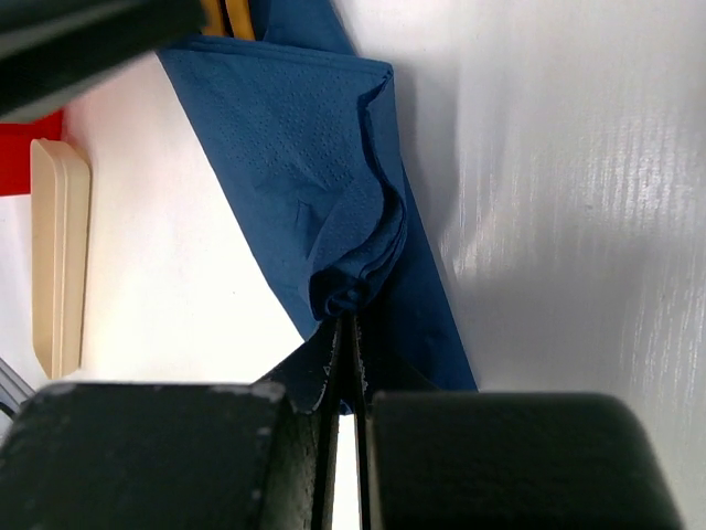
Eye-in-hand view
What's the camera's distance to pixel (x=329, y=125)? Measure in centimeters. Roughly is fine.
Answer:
About 14 centimeters.
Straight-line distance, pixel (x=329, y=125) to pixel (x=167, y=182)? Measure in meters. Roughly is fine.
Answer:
Somewhere around 0.13 meters.
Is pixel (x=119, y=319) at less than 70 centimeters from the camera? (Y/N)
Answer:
Y.
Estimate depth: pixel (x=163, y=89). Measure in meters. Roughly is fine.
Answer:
That's 0.21 meters.
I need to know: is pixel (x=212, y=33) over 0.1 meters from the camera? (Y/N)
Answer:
Y.
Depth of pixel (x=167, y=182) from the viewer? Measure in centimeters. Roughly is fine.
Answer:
Estimated at 23 centimeters.
